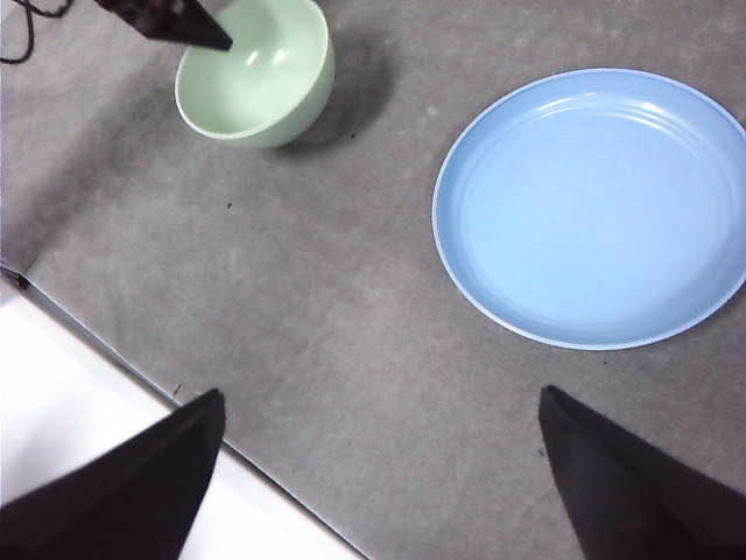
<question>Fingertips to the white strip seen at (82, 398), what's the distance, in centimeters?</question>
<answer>39.5 centimeters.</answer>
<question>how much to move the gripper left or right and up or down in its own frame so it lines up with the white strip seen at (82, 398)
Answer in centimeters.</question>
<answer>24.3 centimeters left, 17.3 centimeters down.</answer>
